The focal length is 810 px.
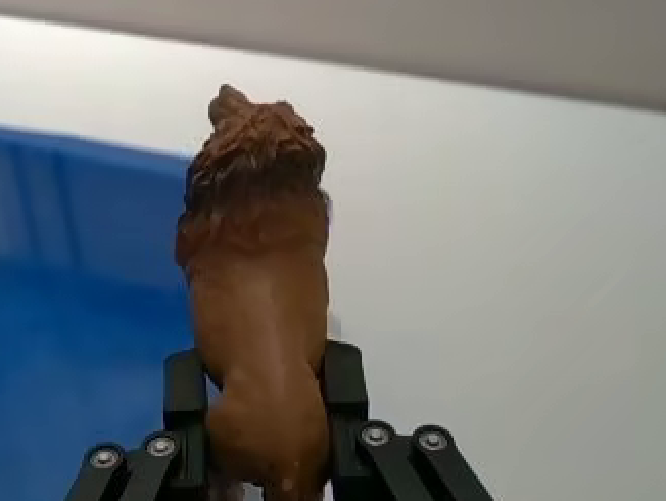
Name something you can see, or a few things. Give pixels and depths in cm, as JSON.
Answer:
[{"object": "lion", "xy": [254, 270], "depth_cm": 16.4}]

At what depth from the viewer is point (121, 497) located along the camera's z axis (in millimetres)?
138

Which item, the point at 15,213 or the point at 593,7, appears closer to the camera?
the point at 15,213

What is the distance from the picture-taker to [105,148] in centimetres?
34.0

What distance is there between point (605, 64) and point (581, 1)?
4.6 centimetres

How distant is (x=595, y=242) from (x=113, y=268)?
24.3 centimetres

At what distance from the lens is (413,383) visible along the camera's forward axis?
0.351m

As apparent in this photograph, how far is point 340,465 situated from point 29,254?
0.277 metres

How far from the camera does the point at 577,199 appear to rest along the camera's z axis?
0.456 metres

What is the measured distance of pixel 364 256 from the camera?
412 mm

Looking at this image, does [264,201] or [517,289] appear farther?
[517,289]

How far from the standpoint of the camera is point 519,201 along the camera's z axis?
455 mm

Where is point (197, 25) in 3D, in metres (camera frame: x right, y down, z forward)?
(-0.104, -0.173, 0.600)

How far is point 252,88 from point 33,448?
0.310m

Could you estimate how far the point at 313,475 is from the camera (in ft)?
0.506

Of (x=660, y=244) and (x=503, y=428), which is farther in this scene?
(x=660, y=244)

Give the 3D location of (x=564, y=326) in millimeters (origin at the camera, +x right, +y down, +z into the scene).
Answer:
(104, 33, 383)

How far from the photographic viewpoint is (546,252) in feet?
1.384
